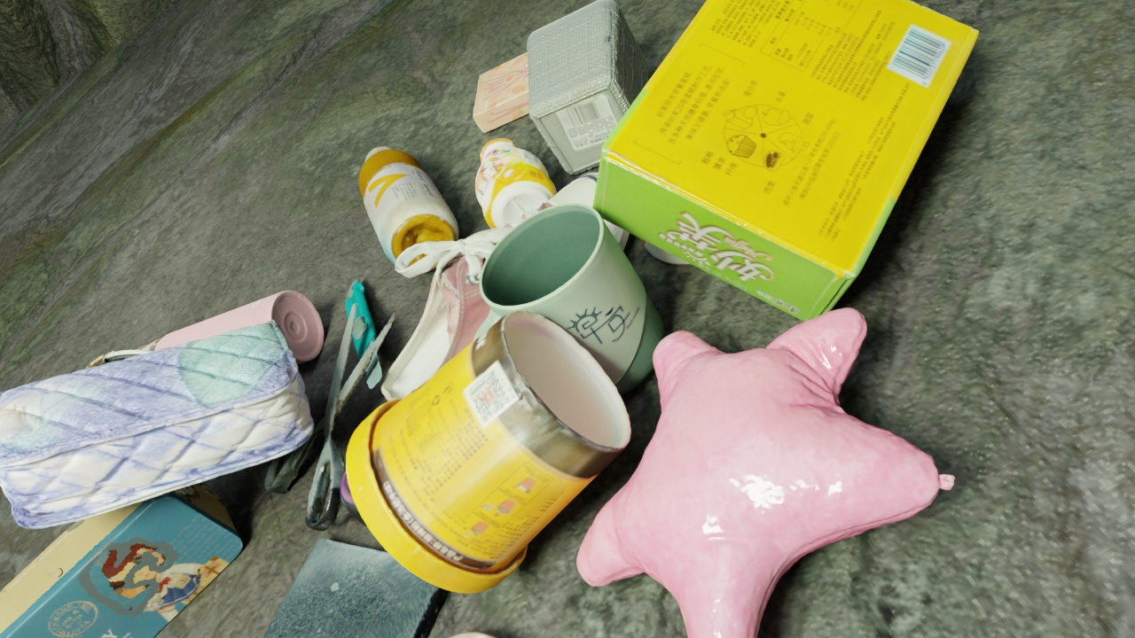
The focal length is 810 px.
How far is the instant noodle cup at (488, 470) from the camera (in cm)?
43.9
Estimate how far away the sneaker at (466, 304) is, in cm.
58.7
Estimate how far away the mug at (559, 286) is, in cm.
50.6
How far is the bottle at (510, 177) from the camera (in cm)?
69.0
